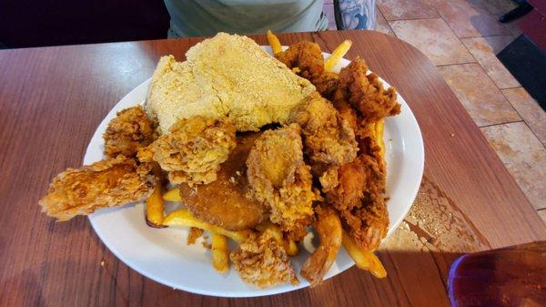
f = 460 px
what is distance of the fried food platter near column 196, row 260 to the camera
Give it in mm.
Around 406mm.
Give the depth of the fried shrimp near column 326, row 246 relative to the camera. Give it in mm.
Around 375mm.
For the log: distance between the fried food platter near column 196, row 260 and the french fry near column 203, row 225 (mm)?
Around 31mm.
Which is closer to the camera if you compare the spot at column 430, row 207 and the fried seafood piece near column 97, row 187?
The fried seafood piece near column 97, row 187.
